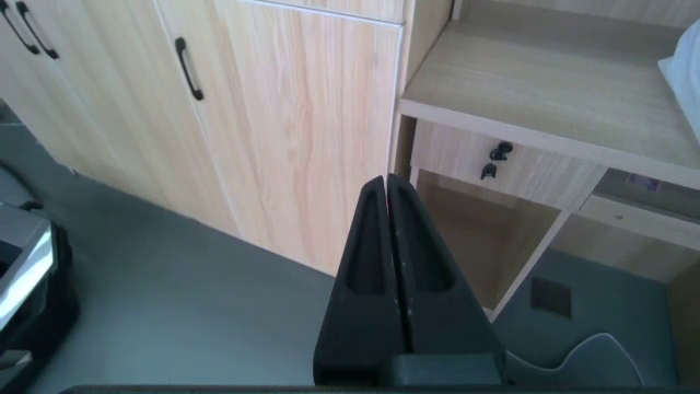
In this picture, how far from the camera is the cabinet doors at 296,120 (mm)? Digits only. 591
Work out whether the spot at pixel 558,122 or the spot at pixel 458,192 is the more distant one. spot at pixel 458,192
I want to know how far the grey floor at 164,296 is from the camera. In mm, please. Digits only. 905
